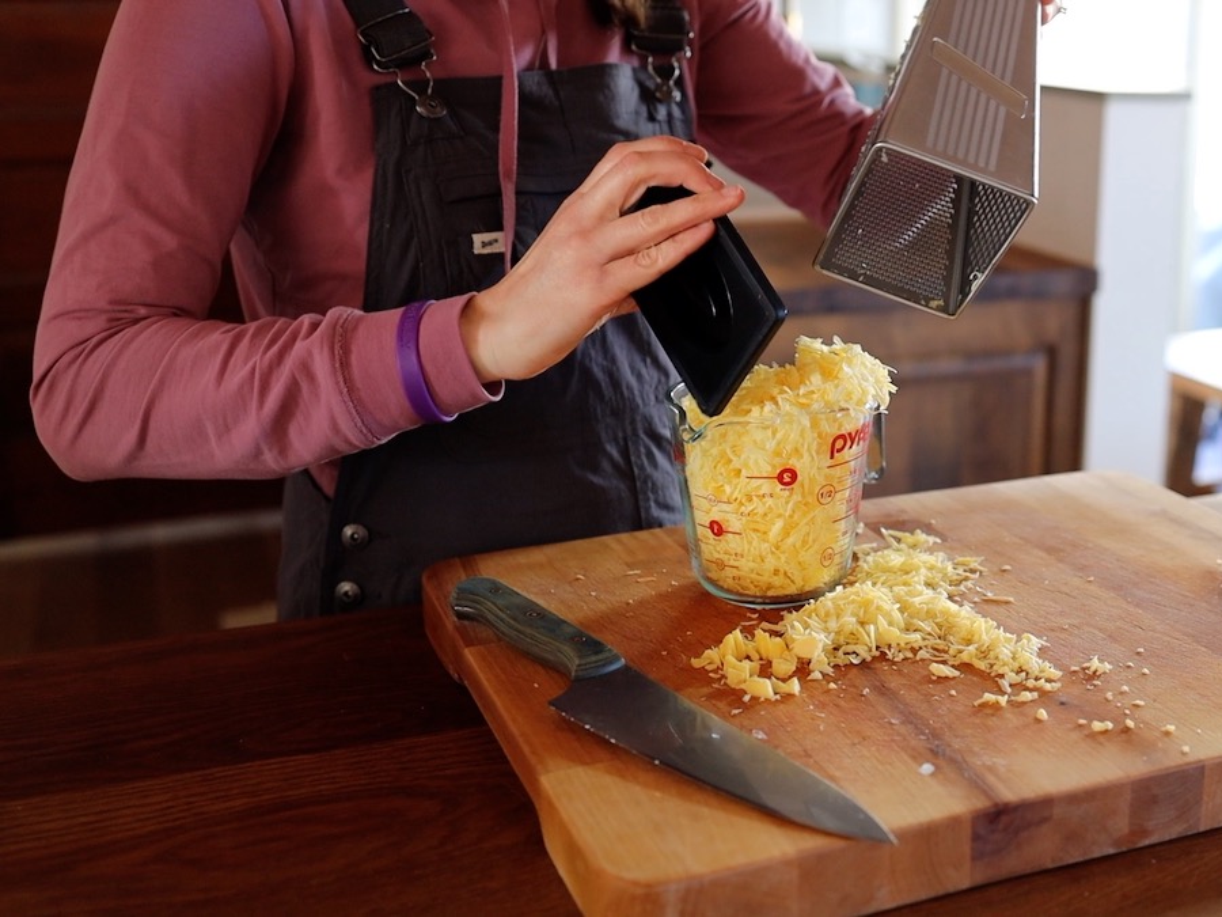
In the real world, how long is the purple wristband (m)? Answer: Looks like 0.07 meters.
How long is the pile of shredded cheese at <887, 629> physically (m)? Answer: Maybe 0.21 meters.
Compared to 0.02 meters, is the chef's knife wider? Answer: Yes.
